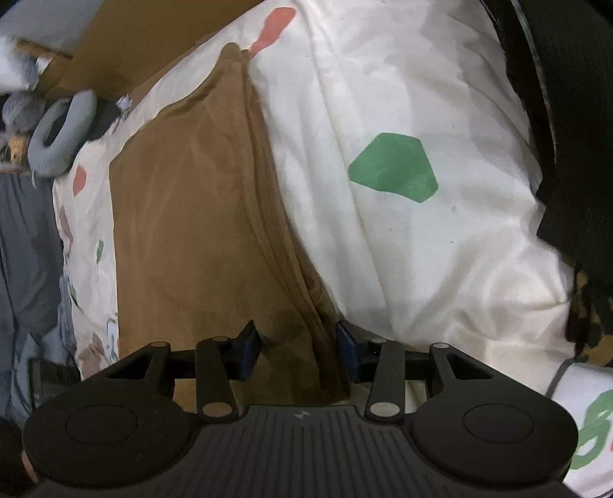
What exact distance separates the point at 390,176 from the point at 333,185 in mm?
35

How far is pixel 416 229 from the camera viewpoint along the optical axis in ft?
0.413

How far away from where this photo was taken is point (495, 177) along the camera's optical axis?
0.104 meters

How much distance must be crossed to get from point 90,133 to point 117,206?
475 mm

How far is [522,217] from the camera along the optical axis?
0.101 metres

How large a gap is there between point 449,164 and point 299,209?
92 millimetres

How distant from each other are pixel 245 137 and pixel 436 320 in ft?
0.539

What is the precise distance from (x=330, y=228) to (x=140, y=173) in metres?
0.228

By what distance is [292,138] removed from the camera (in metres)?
0.188

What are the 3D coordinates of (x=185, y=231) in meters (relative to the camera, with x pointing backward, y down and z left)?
(-0.213, -0.023, 0.096)

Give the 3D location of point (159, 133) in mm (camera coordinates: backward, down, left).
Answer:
(-244, -130, 151)

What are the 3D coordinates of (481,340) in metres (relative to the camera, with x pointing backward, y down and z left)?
(-0.104, 0.035, -0.077)

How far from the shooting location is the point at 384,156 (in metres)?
0.143

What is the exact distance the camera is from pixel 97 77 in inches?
18.66

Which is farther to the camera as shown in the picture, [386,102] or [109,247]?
[109,247]

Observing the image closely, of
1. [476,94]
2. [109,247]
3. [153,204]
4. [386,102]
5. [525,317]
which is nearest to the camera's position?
[525,317]

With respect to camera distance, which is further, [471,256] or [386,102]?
[386,102]

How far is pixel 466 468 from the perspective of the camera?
0.122ft

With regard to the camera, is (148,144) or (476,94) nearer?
(476,94)

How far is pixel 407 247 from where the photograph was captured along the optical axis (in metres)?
0.126

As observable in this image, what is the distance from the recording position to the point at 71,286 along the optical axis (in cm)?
54.9

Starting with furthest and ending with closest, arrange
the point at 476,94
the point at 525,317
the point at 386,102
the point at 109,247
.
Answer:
the point at 109,247 → the point at 386,102 → the point at 476,94 → the point at 525,317
